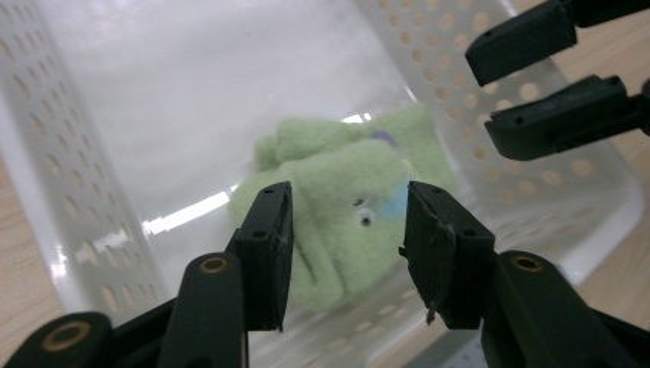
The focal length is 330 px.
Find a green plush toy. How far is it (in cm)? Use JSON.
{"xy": [348, 164], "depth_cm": 13.9}
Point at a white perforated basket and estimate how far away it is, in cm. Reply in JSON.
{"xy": [149, 83], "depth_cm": 18.9}
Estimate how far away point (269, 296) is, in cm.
7.2
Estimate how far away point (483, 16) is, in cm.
17.2
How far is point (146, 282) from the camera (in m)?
0.143
